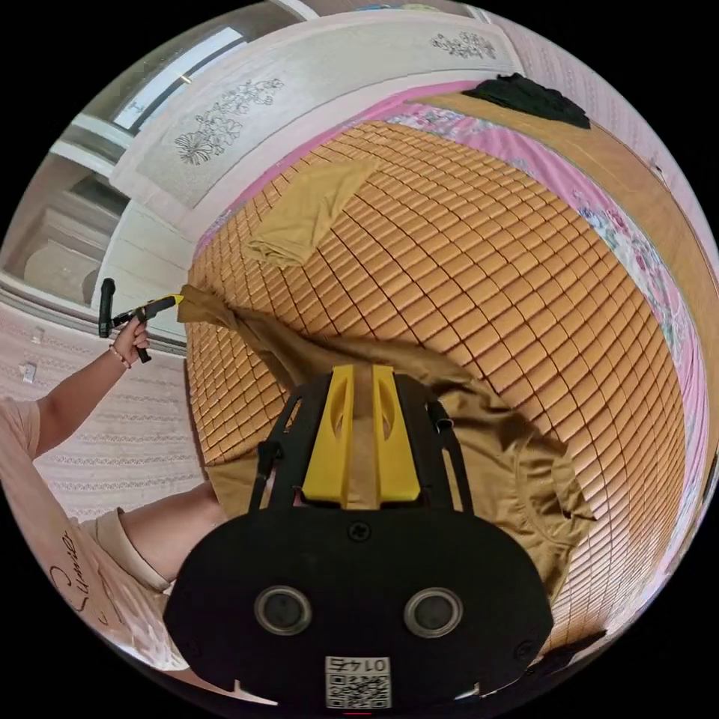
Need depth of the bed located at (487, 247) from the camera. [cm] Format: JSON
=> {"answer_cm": 22.3}
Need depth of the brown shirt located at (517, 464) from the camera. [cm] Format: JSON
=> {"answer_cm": 17.4}
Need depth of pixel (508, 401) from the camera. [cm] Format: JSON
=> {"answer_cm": 19.3}
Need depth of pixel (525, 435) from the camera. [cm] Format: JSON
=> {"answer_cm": 17.6}
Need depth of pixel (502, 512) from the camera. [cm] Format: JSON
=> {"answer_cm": 17.0}
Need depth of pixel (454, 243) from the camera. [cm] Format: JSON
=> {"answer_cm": 24.1}
